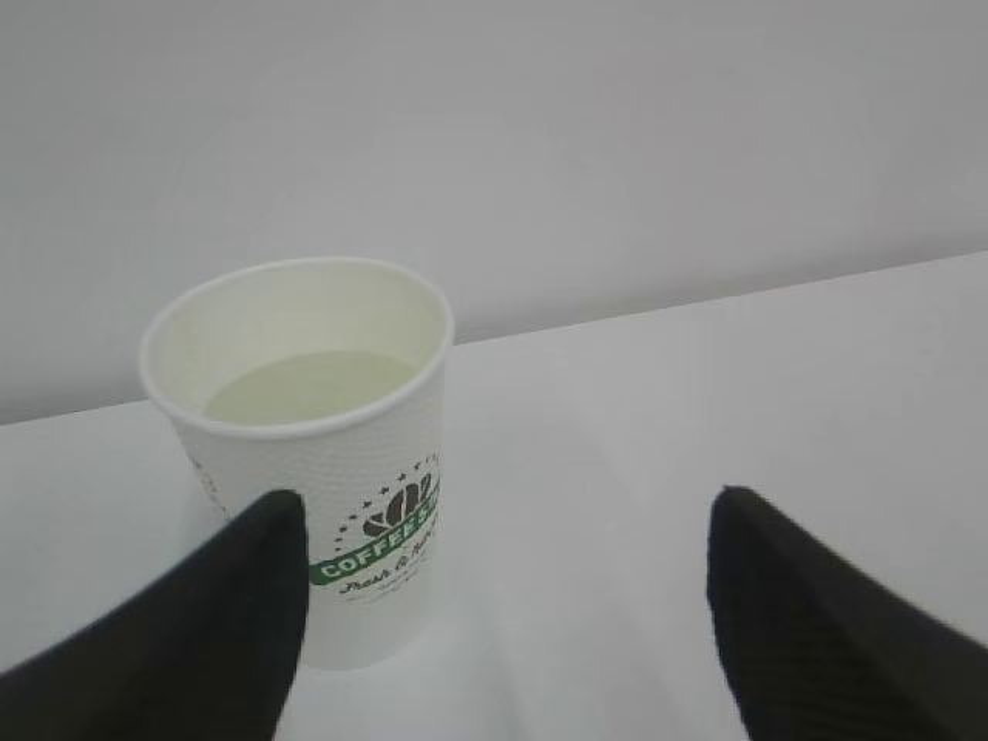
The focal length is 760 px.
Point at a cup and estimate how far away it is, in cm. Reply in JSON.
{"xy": [317, 465], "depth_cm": 18.9}
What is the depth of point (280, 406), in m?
0.23
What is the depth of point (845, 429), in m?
0.34
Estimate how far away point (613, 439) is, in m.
0.35
